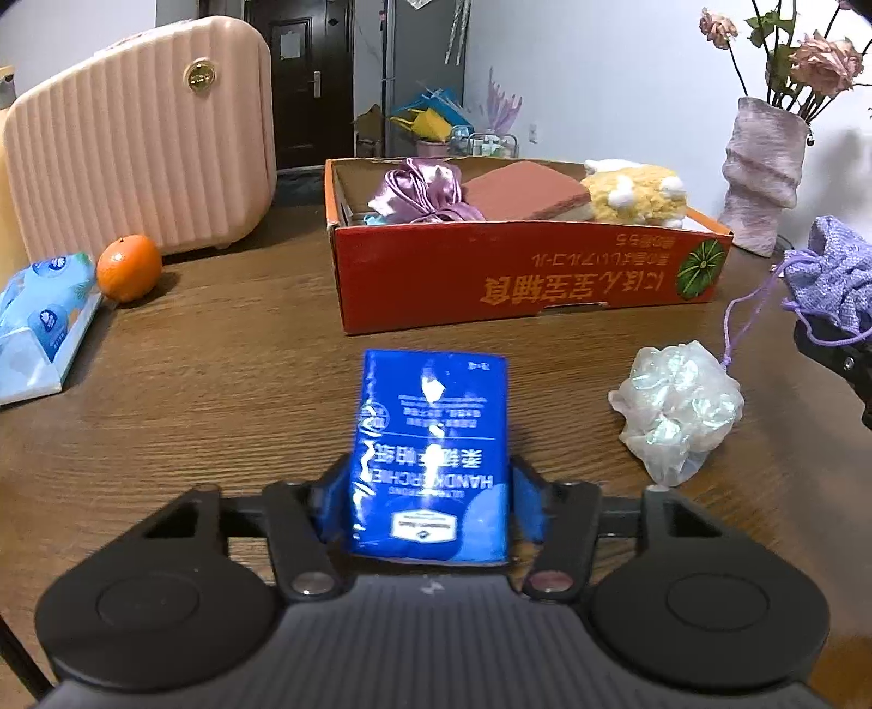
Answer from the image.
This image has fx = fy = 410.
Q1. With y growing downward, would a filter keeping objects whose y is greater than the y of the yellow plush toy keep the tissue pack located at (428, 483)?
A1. yes

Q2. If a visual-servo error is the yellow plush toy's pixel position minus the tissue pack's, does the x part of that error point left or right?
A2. right

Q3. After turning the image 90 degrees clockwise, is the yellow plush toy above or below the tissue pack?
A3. below

